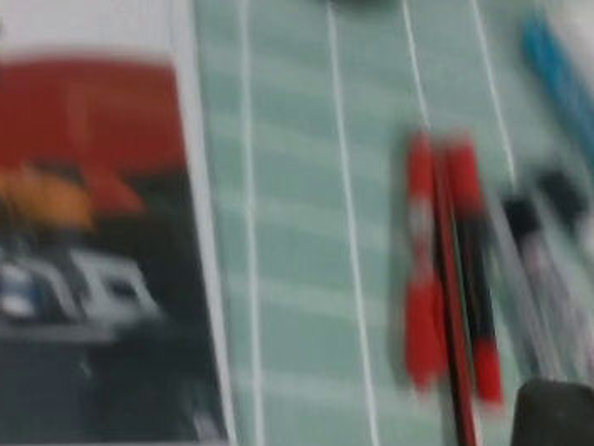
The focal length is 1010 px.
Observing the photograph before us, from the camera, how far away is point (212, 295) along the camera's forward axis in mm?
369

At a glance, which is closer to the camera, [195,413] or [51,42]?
[195,413]

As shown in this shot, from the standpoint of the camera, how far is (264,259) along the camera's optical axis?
1.287 ft

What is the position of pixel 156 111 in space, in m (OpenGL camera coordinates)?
(-0.056, 0.045, -0.405)

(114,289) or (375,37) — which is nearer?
(114,289)

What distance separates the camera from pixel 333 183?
1.418 ft

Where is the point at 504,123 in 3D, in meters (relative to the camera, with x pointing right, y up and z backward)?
(0.100, 0.049, -0.508)

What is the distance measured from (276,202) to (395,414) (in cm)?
9.6

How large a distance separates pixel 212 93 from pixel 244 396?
13.8cm

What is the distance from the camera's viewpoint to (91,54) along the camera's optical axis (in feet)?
1.330

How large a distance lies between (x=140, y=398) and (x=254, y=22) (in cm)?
20.2

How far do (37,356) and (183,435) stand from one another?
0.055 m

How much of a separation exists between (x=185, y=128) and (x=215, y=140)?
0.014m

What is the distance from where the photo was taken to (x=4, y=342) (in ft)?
1.054

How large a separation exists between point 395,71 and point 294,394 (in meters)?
0.190

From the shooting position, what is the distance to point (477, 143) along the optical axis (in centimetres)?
49.1

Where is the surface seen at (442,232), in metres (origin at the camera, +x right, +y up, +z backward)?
(0.061, -0.004, -0.435)

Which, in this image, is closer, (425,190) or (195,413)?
(195,413)

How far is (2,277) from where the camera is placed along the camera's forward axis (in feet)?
1.093

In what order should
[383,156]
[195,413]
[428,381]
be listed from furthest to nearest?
[383,156] > [428,381] > [195,413]

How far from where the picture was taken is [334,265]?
0.408m

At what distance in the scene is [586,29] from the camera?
538 millimetres

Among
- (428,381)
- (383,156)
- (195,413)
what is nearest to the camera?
(195,413)
